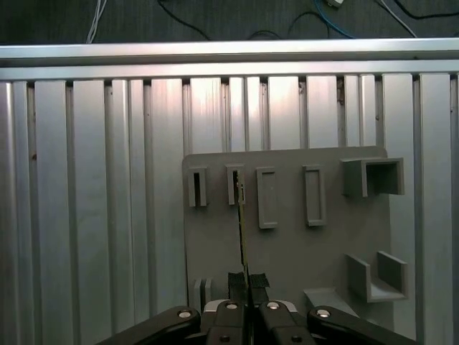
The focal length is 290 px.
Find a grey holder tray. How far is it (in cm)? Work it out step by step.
Position in the image: (306, 229)
Endpoints: (185, 243), (389, 236)
Apparent span = √((389 - 185)² + (243 - 236)²) = 204 px
Physical span ≈ 20.6 cm
Distance from the camera = focal length · physical span / apparent span = 290 · 20.6 / 204 = 29.3 cm
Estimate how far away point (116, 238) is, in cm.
28.9
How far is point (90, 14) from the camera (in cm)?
112.3
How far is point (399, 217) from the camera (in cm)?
29.1
